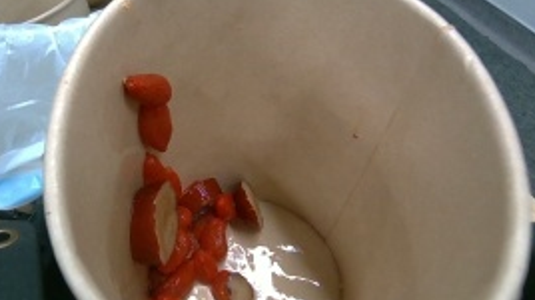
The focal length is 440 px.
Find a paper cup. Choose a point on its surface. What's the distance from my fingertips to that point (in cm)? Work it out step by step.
Where the fingertips would meet: pixel (252, 151), depth ≈ 11.2 cm
Paper cup: pixel (414, 191), depth ≈ 9.3 cm
Ahead = object depth − fingertip depth = 9.3 − 11.2 = -1.9 cm
Right of the fingertips ≈ 3.3 cm
Down from the fingertips ≈ 0.8 cm
Straight-line distance = √(ahead² + right² + down²) = √((-1.9)² + 3.3² + 0.8²) = 3.9 cm
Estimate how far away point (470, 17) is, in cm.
153.5
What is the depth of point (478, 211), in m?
0.073
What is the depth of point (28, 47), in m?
0.196
